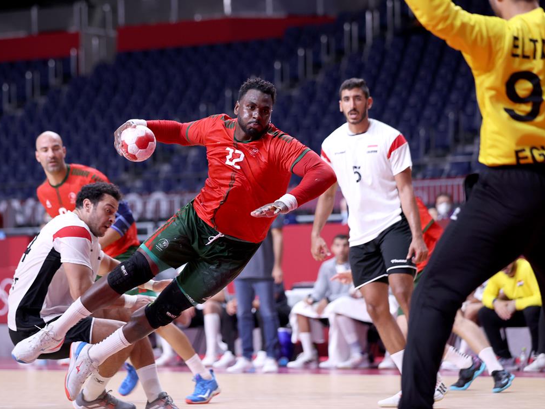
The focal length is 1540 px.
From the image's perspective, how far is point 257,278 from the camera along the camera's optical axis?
62.0 feet

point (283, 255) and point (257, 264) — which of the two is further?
point (283, 255)

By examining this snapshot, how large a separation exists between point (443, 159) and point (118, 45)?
75.6 ft

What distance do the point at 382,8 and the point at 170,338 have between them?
107 feet

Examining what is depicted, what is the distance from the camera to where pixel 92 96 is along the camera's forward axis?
1806 inches

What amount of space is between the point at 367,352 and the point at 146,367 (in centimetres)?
927

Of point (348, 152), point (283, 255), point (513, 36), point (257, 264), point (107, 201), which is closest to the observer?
point (513, 36)

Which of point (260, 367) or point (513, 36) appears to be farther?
point (260, 367)

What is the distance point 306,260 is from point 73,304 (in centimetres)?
1367

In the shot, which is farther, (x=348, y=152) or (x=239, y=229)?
(x=348, y=152)

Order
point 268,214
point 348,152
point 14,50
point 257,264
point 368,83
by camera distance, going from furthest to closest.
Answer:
point 14,50
point 368,83
point 257,264
point 348,152
point 268,214

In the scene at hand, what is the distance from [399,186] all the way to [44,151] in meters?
3.57

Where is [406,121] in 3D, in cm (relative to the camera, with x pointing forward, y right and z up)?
(3375, 295, 181)

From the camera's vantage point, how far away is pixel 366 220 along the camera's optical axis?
481 inches

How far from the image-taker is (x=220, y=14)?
49062mm

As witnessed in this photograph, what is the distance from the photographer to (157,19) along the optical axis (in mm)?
50656

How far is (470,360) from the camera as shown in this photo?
530 inches

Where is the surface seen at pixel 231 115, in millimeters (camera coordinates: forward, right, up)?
(39344, -1050, 2282)

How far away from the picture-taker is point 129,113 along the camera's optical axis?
42844 mm

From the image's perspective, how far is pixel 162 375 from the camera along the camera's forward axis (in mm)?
17641

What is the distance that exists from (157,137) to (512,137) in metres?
4.24

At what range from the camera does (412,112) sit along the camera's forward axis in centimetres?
3428

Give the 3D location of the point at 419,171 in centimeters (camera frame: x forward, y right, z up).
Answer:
(3011, 289, 64)
